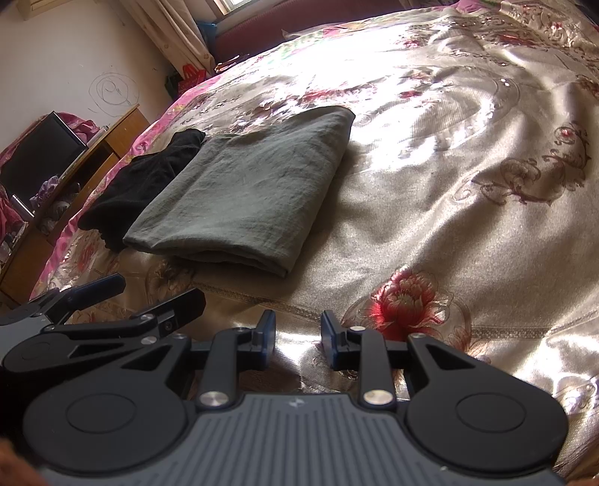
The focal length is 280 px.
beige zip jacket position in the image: Beige zip jacket not found.
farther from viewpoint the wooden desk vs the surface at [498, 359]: The wooden desk.
